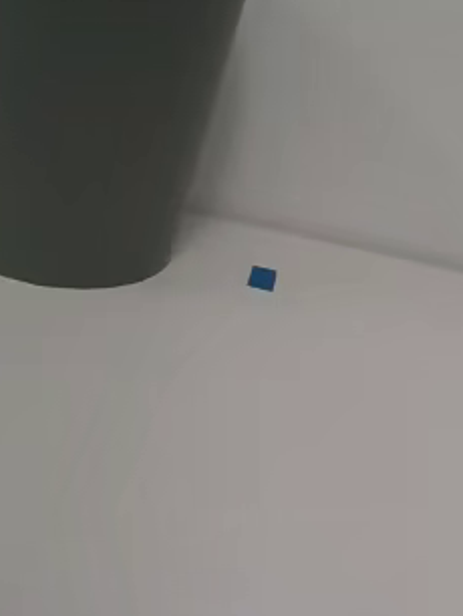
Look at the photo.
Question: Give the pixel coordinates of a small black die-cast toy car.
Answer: I can't tell, because I don't see any small black die-cast toy car.

Question: Do you have the matching dark gray bin in sight? Write 1 for yes and 0 for no.
Answer: 1

